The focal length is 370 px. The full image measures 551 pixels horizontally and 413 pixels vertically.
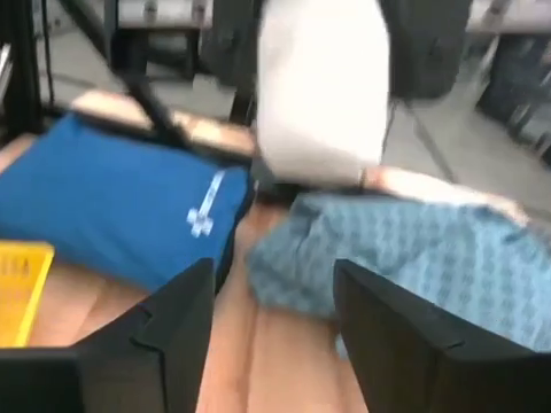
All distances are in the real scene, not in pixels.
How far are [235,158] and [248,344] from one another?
27.4cm

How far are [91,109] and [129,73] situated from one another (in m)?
0.434

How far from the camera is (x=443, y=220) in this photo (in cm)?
34.1

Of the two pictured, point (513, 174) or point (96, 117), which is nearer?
point (96, 117)

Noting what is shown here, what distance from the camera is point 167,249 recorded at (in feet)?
0.978

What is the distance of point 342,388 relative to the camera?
302 millimetres

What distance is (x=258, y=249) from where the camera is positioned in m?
0.328

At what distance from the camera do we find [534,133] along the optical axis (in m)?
3.971

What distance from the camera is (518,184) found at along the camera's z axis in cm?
312.4

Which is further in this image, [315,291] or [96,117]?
[96,117]

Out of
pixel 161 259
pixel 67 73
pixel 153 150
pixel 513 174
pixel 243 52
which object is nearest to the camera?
pixel 243 52

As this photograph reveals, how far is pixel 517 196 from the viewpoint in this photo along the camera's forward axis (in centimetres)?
293.5

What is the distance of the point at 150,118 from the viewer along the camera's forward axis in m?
0.436

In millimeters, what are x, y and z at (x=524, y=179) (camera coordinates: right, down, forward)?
(2051, -222, 3242)

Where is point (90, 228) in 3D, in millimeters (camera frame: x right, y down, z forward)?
(-152, 18, 293)

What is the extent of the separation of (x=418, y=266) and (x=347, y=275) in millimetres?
231

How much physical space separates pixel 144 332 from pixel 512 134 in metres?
4.827
